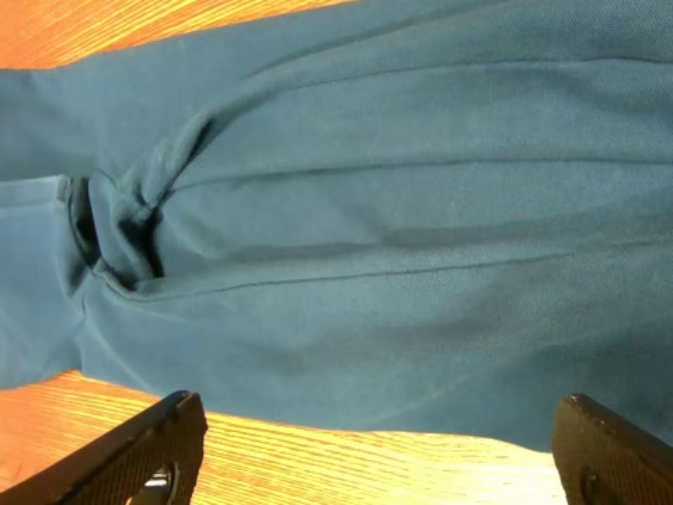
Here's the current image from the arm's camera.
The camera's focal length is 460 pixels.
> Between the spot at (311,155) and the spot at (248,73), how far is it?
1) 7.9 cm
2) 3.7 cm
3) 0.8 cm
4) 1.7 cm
1
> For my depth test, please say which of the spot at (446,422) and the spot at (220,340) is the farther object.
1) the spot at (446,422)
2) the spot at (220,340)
2
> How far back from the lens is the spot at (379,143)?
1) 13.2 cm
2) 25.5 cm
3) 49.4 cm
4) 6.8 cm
2
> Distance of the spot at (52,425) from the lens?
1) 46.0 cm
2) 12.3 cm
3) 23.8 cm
1
